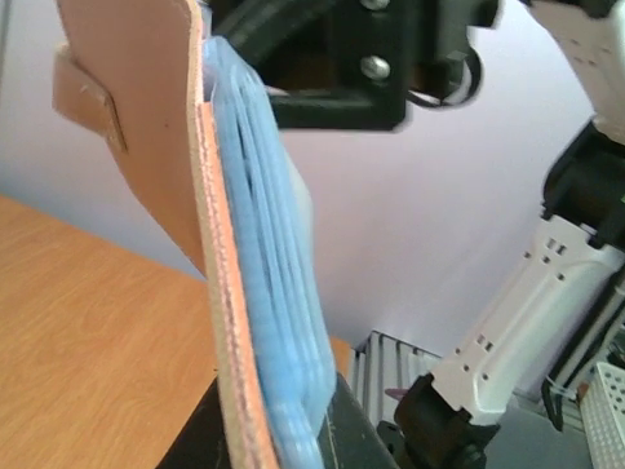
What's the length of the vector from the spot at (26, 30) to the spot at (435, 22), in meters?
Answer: 0.782
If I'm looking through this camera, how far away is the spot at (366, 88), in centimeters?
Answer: 16.0
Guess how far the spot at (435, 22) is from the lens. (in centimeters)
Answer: 16.0
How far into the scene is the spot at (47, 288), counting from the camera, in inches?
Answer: 25.0
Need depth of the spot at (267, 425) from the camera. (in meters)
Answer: 0.064
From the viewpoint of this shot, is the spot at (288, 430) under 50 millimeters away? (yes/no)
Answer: no
